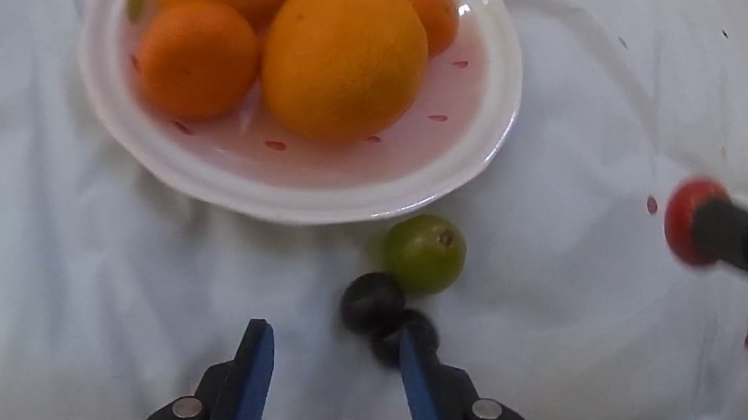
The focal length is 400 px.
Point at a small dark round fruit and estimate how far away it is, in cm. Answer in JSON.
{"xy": [373, 301], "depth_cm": 13.7}
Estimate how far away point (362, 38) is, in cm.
11.4
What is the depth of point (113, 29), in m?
0.131
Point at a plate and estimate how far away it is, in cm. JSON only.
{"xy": [241, 161], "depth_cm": 14.2}
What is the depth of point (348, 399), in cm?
13.7
